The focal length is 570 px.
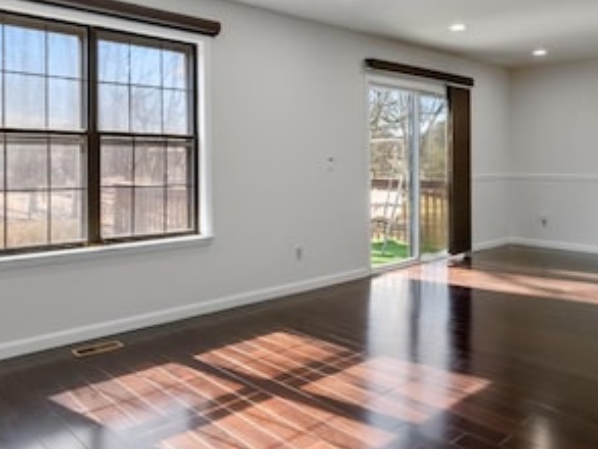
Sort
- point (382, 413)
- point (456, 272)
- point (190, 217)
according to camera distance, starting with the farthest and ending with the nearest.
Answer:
point (456, 272) > point (190, 217) > point (382, 413)

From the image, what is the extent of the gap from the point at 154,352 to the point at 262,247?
1454 millimetres

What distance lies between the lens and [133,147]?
4030mm

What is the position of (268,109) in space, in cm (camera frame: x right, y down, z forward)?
(-26, -99, 475)

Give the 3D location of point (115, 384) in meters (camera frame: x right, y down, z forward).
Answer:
(-0.97, 0.82, 3.15)

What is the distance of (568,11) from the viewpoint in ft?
15.4

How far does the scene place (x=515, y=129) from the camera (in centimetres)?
771

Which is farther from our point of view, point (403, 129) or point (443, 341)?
point (403, 129)

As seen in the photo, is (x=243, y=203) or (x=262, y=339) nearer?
(x=262, y=339)

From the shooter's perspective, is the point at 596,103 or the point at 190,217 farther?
the point at 596,103

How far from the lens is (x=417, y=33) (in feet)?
18.3

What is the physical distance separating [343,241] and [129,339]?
92.4 inches

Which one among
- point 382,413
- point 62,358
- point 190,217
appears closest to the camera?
point 382,413

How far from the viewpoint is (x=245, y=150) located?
4.63 meters

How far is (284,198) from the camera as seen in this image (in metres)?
4.98

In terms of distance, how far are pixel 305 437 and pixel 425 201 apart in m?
4.55

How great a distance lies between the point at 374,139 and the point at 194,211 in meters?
2.50

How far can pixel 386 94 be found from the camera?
20.3 ft

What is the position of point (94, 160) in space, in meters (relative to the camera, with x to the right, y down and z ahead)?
(-1.37, -0.45, 3.80)

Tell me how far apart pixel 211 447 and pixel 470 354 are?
5.78 feet

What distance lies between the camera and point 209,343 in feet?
12.5

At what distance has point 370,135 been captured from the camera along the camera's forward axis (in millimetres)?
5836

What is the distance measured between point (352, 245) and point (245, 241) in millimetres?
1314
